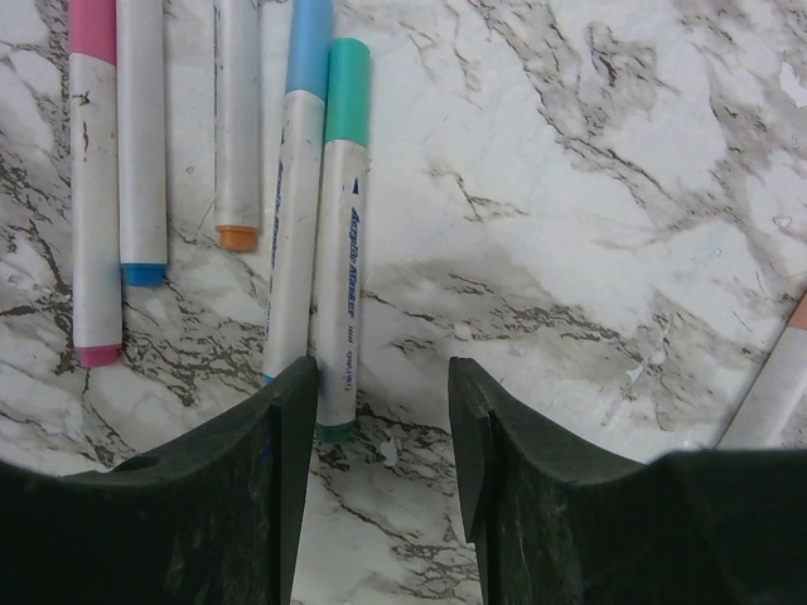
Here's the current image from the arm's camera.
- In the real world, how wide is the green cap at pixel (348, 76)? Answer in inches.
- 0.5 in
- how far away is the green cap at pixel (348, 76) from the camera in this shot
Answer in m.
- 0.148 m
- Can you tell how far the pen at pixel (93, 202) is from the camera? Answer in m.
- 0.147 m
